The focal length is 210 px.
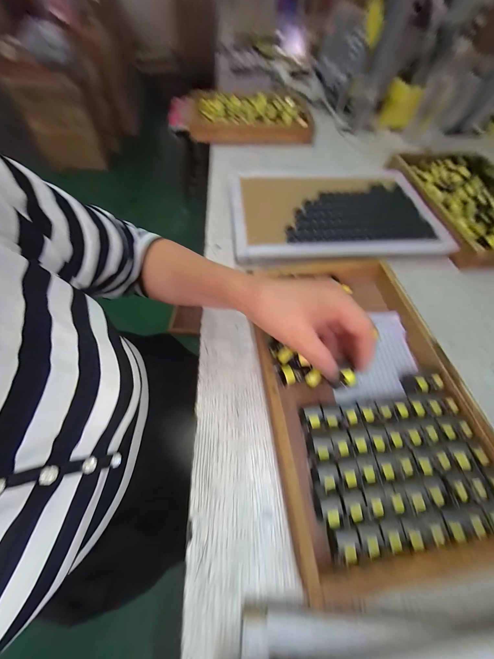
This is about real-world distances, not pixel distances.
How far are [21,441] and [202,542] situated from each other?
0.178 metres

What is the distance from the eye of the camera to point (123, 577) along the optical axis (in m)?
0.251

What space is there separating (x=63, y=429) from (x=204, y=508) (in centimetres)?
15.3

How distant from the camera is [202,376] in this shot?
280 millimetres

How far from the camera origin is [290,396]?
26.2 centimetres

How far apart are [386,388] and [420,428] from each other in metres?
0.050

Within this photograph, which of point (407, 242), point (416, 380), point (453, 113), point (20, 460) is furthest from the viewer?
point (453, 113)

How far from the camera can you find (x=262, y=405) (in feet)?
0.864

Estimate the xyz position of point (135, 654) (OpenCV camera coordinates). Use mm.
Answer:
(-347, 1015, 659)

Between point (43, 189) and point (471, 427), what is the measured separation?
470 mm

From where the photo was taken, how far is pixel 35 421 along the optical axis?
14.2cm

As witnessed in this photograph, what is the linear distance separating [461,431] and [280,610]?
0.803 ft

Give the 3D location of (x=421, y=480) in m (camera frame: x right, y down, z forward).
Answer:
(0.170, 0.148, 0.208)

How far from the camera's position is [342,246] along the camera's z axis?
37.1cm

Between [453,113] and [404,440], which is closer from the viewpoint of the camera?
[404,440]

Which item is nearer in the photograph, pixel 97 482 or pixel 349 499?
pixel 97 482

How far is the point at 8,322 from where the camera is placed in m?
0.136

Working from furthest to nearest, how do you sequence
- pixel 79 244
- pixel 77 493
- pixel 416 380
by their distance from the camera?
pixel 416 380 → pixel 79 244 → pixel 77 493

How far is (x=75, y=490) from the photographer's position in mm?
160

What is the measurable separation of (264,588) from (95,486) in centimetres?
17.1

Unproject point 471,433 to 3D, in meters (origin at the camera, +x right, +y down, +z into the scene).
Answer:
(0.243, 0.113, 0.231)

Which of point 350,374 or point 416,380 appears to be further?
point 416,380

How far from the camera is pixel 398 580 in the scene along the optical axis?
0.169 meters
